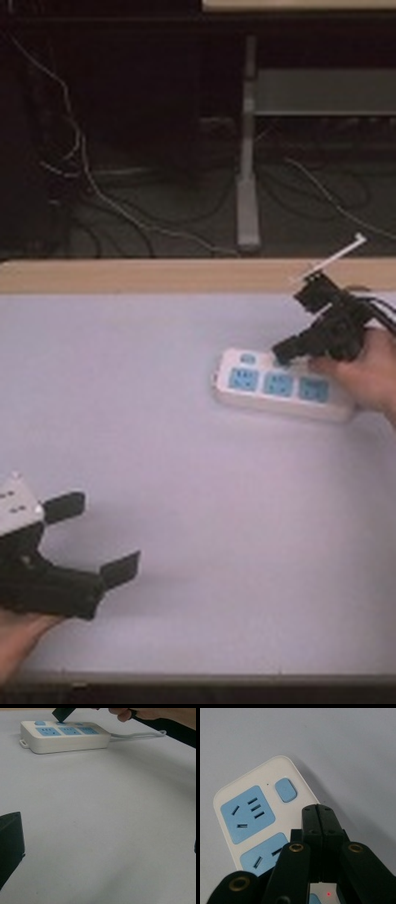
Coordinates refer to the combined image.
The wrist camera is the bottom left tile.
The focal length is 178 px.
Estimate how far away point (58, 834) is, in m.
0.19
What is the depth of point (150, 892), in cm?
16.4
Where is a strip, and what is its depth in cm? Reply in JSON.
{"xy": [65, 735], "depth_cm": 30.3}
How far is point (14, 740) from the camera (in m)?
0.31
